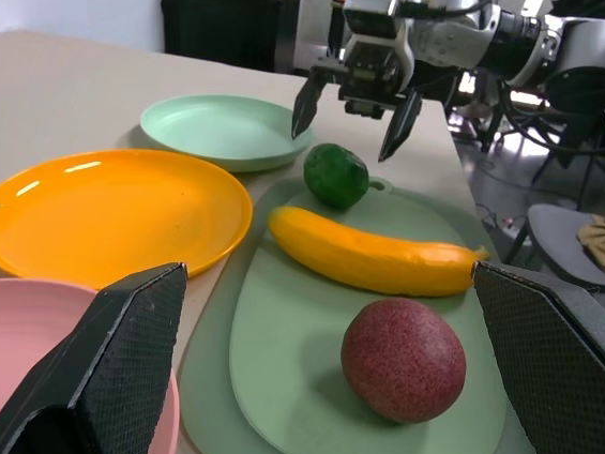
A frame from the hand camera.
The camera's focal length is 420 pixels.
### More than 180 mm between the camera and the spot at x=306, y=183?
yes

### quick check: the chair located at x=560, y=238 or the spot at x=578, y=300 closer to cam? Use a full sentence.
Of the chair located at x=560, y=238 and the spot at x=578, y=300, the camera is closer to the spot at x=578, y=300.

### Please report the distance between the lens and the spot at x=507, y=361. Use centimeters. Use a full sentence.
The distance between the lens and the spot at x=507, y=361 is 8.5 cm.

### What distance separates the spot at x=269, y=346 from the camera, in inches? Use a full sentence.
In camera coordinates, the spot at x=269, y=346 has a depth of 9.5 in.

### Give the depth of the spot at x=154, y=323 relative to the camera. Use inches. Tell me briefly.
The spot at x=154, y=323 sits 3.1 in from the camera.

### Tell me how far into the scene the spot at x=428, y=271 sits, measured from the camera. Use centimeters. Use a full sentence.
The z-distance from the camera to the spot at x=428, y=271 is 28.9 cm.

